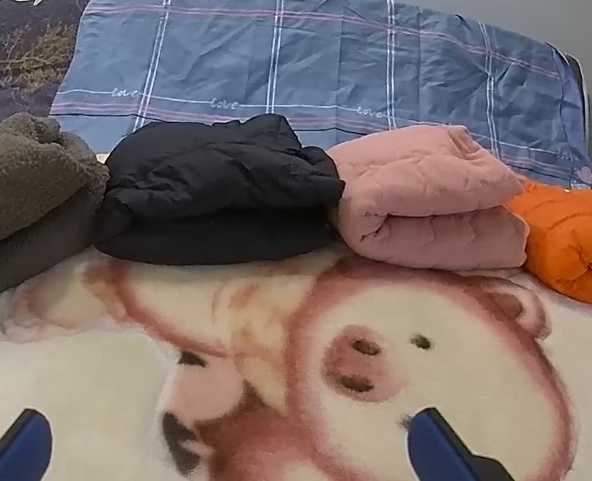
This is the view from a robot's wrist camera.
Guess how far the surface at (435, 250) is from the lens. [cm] 46.7 cm.
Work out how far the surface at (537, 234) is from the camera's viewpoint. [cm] 48.7 cm.
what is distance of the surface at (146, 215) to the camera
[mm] 395 mm.
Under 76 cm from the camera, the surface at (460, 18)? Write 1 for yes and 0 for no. 0
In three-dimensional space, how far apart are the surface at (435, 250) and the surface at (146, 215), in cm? 30.2 cm.
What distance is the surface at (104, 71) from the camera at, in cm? 104.1 cm.
